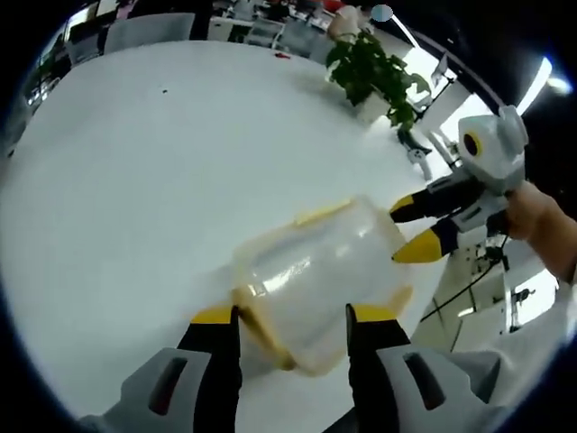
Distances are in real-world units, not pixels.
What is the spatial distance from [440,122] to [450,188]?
17.556 feet

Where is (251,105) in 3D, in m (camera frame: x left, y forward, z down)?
(0.084, 0.328, -0.224)

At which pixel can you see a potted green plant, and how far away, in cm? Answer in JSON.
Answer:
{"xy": [374, 73], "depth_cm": 38.7}

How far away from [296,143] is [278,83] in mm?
282

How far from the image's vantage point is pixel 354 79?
45.3cm

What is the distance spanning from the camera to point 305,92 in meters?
0.477

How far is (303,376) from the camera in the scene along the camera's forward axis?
146 mm

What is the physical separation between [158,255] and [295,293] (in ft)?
0.466

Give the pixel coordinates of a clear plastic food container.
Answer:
[315,271]

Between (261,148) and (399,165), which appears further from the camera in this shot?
(399,165)

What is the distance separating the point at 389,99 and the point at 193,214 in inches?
24.56

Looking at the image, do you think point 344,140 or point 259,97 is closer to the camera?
point 259,97

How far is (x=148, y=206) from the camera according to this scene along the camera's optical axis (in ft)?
0.534

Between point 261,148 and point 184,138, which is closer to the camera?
point 184,138

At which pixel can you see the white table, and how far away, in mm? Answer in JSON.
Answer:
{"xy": [135, 198], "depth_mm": 158}

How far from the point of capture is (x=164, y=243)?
0.513 feet

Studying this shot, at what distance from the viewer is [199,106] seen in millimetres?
267

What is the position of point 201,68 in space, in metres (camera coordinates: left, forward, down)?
(0.244, 0.346, -0.396)

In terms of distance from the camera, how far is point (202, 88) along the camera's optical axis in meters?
0.298

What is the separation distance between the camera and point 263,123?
0.311 metres
